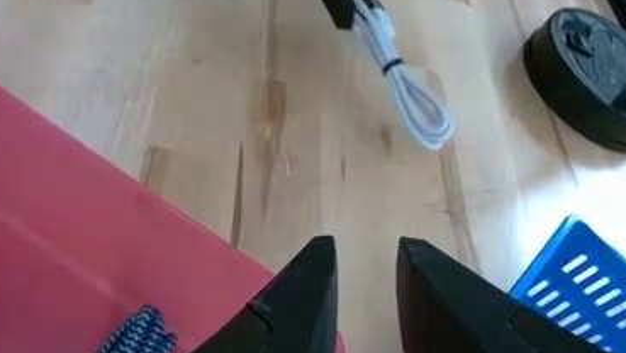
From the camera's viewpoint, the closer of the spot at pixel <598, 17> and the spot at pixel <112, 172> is the spot at pixel <112, 172>.
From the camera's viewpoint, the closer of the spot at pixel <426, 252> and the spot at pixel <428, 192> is the spot at pixel <426, 252>.
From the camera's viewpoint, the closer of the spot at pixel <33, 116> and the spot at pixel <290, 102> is the spot at pixel <33, 116>.
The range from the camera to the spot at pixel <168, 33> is 30 cm.
